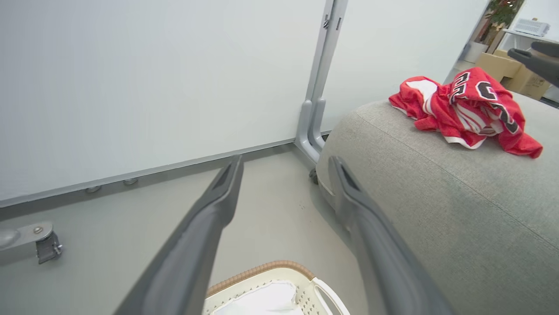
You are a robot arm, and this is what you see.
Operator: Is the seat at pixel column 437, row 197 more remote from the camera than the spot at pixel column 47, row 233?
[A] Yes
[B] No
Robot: B
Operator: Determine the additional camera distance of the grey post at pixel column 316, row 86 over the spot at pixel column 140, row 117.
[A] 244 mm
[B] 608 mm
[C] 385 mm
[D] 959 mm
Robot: A
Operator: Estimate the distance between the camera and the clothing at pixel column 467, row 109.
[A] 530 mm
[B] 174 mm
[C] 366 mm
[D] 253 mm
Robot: C
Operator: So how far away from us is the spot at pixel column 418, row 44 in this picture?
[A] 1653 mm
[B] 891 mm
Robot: B
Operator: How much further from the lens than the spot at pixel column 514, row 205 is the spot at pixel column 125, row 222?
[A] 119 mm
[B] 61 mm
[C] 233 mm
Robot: C
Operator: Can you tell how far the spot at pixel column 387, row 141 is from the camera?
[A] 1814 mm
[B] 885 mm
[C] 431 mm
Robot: C
